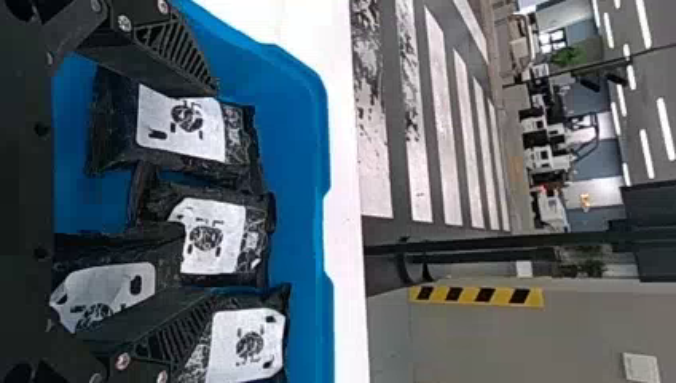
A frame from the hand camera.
Operator: Work out which of the spot at column 402, row 275 and the spot at column 227, row 351 is closer to the camera.
Robot: The spot at column 227, row 351 is closest.
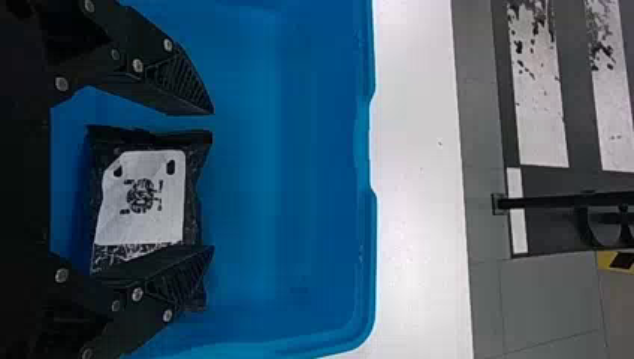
Operator: Work out which of the spot at column 432, row 278 and the spot at column 522, row 159 is closer to the camera.
Robot: The spot at column 432, row 278 is closest.
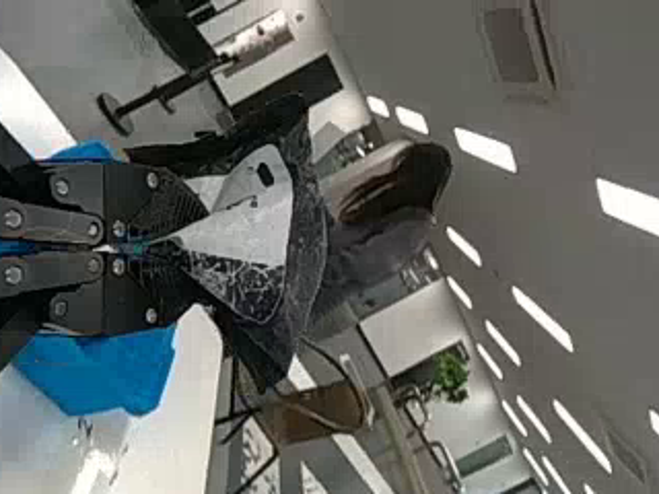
Operator: Work out which of the spot at column 425, row 280 and the spot at column 552, row 332 is closer to the camera.
Robot: The spot at column 552, row 332 is closest.
